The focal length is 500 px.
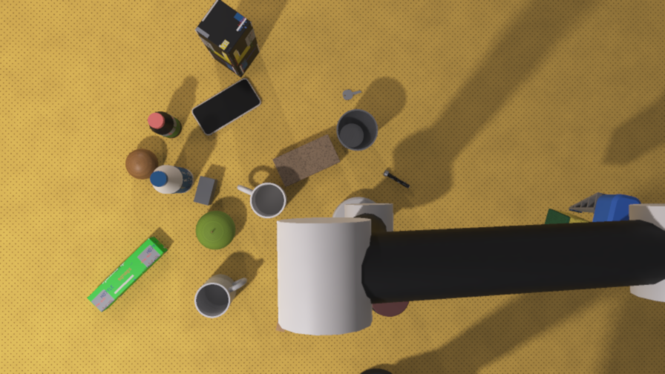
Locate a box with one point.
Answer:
(306,160)

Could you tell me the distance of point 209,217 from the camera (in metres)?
1.048

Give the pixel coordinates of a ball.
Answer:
(141, 163)

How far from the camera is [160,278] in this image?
110.6cm

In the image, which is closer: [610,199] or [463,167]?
[610,199]

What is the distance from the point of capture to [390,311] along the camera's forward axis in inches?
39.00

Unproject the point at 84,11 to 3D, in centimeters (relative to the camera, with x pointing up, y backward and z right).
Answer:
(38.6, -109.7, -54.4)

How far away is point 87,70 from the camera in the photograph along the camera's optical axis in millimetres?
1097

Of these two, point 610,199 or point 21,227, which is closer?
point 610,199

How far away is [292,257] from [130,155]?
71.7 cm

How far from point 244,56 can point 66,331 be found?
712 millimetres

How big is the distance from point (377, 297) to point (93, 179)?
2.795 ft

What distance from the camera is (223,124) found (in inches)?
43.62

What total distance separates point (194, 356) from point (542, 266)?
861mm

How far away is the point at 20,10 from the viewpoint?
108.8 centimetres

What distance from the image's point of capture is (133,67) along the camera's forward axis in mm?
1103

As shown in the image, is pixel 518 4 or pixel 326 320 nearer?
pixel 326 320

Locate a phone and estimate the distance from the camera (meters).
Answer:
(226, 107), 1.109 meters

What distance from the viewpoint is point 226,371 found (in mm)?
1115

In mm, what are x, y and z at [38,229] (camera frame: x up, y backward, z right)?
(-93, -1089, -641)
